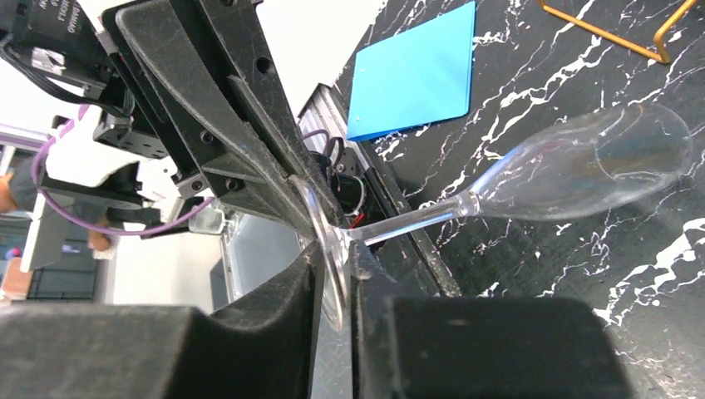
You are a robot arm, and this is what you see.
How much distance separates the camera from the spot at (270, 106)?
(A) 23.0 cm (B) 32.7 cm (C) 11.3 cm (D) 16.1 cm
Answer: D
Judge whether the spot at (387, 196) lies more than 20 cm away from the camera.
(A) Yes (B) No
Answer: A
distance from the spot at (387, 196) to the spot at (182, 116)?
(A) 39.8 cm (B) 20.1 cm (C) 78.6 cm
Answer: A
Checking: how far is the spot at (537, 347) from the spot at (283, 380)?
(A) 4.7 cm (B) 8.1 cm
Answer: A
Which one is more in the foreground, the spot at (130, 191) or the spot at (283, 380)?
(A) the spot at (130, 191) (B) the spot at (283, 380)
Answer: B
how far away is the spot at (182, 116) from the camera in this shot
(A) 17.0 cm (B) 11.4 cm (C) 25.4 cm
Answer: A
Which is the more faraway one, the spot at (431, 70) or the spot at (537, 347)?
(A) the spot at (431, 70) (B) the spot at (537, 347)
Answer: A
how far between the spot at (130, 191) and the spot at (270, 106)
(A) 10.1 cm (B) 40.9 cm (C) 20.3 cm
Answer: B
